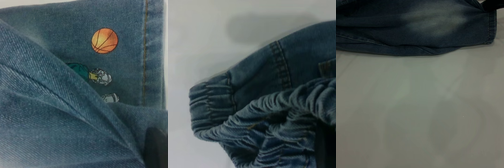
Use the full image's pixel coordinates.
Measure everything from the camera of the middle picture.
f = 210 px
(1) Work out how far the point at <230, 26> is from the camera's viewpoint. Measure in cm.
Solution: about 22.3 centimeters
(2) How far from the camera would you say the point at <195, 57> is, in cm?
Solution: about 22.5 centimeters
(3) Find the depth of the point at <236, 9>. Measure in cm.
Solution: about 22.1 centimeters
